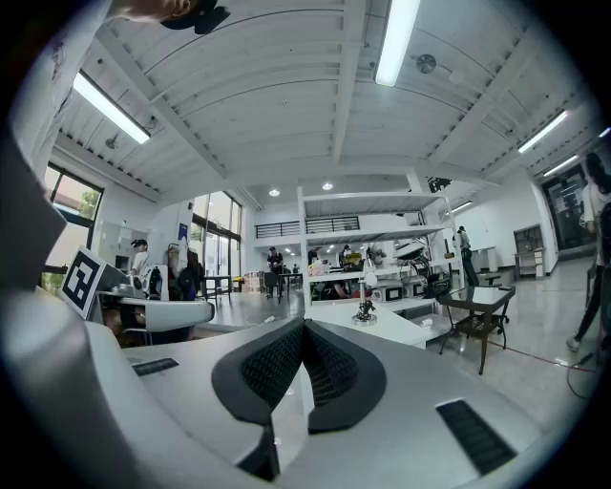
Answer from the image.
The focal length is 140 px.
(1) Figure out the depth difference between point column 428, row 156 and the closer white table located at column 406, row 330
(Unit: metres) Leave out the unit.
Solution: 1.39
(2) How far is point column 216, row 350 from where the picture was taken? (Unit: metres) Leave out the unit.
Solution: 0.06
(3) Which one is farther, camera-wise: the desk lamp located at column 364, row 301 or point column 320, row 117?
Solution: point column 320, row 117
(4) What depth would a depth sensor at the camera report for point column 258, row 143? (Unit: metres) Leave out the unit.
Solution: 1.75
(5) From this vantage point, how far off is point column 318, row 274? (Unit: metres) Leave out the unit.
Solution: 1.47
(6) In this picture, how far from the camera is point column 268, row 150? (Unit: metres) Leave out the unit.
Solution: 1.90
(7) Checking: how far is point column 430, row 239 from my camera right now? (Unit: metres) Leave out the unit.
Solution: 1.83
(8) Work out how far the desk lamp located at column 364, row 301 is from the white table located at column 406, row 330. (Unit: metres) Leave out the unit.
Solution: 0.27
